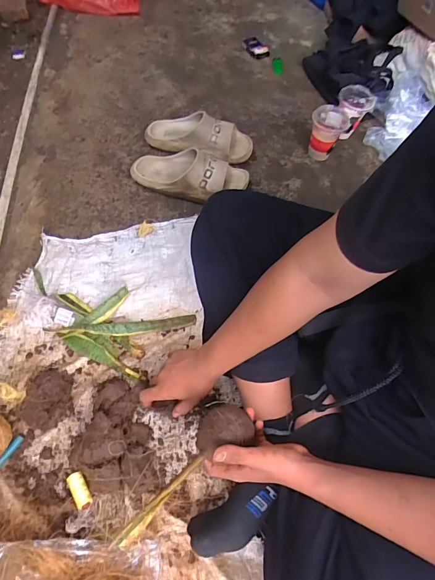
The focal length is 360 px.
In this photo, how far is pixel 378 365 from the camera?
1.522 ft

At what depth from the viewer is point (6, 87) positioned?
1.094 meters

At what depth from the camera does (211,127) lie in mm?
963

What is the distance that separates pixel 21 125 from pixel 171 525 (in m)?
1.054

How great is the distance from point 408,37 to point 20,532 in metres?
1.630

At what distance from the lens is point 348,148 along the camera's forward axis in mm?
1067

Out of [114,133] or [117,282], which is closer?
[117,282]

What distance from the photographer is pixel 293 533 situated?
1.523 feet

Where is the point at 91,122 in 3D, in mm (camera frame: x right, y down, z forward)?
(-376, -498, 1079)

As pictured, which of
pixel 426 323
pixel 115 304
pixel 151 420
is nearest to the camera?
pixel 426 323

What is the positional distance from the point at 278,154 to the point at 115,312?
656mm

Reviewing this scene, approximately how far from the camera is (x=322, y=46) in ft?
4.600

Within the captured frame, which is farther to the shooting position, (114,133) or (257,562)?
(114,133)

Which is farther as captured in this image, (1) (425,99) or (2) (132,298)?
(1) (425,99)

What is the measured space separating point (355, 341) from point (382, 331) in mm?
41

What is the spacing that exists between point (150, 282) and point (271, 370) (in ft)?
1.152

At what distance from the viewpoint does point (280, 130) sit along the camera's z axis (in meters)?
1.109

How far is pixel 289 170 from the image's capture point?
102.0 cm

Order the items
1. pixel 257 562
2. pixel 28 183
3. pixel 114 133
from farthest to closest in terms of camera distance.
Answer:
pixel 114 133, pixel 28 183, pixel 257 562

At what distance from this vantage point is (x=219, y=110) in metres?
1.123

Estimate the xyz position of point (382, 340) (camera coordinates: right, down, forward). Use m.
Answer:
(0.211, 0.065, 0.465)

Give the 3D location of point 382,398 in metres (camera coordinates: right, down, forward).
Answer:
(0.212, 0.139, 0.465)

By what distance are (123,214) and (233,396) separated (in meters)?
0.535
